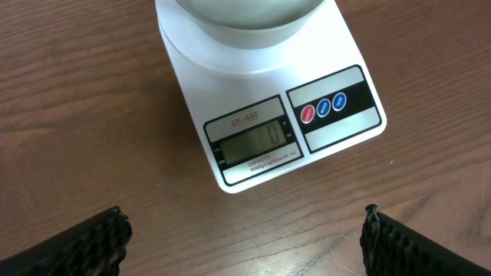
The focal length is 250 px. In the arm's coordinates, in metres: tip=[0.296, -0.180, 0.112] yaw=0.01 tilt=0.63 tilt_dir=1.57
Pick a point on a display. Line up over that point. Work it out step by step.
Display: at (255, 142)
Spot straight below the gripper: (244, 203)
Offset right in the picture: about 0.007 m
Offset up in the picture: about 0.049 m
Picture right, in the arm's axes = (cos(yaw), sin(yaw)) = (cos(0.01), sin(0.01)) = (1.000, 0.010)
Picture up, in the arm's axes = (-sin(yaw), cos(yaw)) = (-0.010, 1.000)
Move = offset right * picture right + offset up * picture up = 0.007 * (1.000, 0.010) + 0.049 * (-0.010, 1.000) = (0.007, 0.049) m
Goal = tip + move = (0.296, -0.180) + (0.007, 0.049) = (0.303, -0.131) m
Distance to move = sqrt(0.007^2 + 0.049^2) = 0.049 m
Lined up before the move (within 0.02 m)? 0.049 >= 0.02, so no
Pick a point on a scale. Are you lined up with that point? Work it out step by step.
Scale: at (284, 103)
Spot straight below the gripper: (244, 203)
Offset right in the picture: about 0.031 m
Offset up in the picture: about 0.082 m
Picture right, in the arm's axes = (cos(yaw), sin(yaw)) = (cos(0.01), sin(0.01)) = (1.000, 0.010)
Picture up, in the arm's axes = (-sin(yaw), cos(yaw)) = (-0.010, 1.000)
Move = offset right * picture right + offset up * picture up = 0.031 * (1.000, 0.010) + 0.082 * (-0.010, 1.000) = (0.030, 0.082) m
Goal = tip + move = (0.296, -0.180) + (0.030, 0.082) = (0.326, -0.098) m
Distance to move = sqrt(0.030^2 + 0.082^2) = 0.087 m
Lined up (within 0.02 m)? 0.087 >= 0.02, so no
